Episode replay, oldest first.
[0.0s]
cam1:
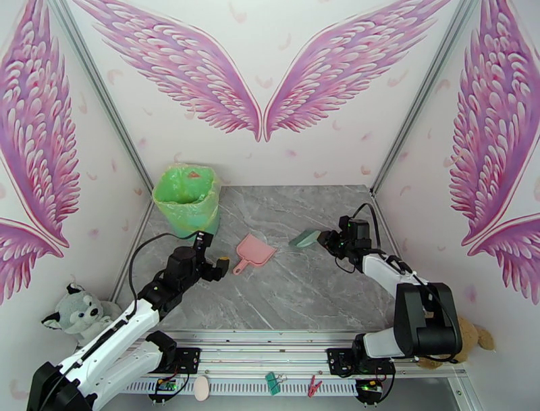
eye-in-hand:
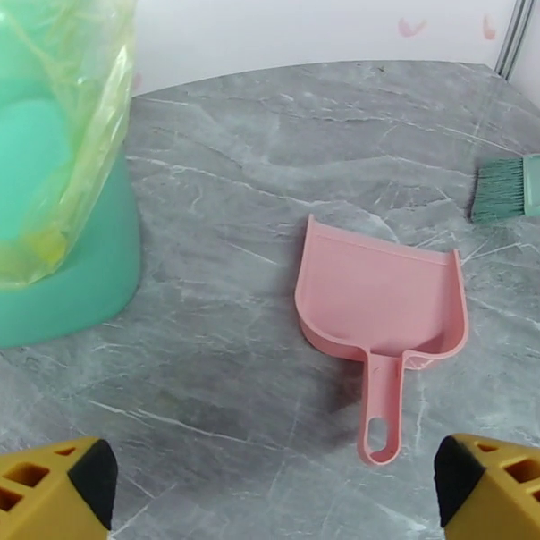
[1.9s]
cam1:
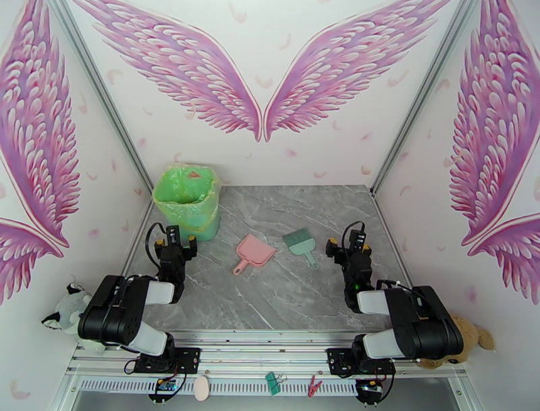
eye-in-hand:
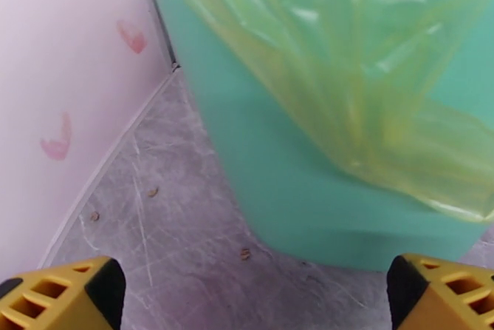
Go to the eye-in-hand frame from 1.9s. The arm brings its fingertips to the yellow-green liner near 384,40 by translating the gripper 24 mm right, 72 mm up and 3 mm forward.
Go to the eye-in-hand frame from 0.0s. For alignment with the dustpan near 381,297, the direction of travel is right.
